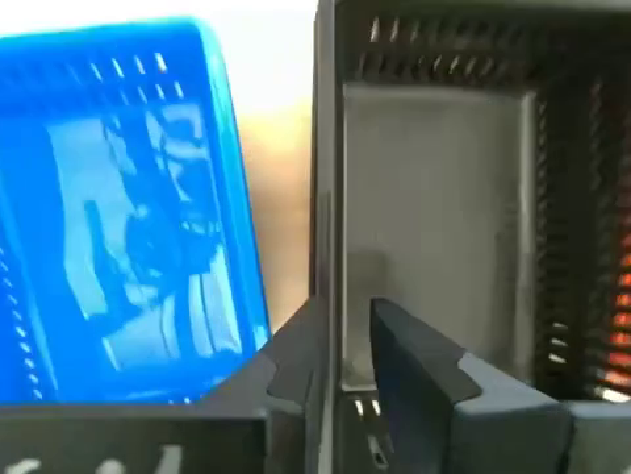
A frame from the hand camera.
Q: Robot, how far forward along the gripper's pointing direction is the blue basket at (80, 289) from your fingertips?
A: 3 inches.
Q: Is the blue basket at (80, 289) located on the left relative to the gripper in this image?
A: Yes.
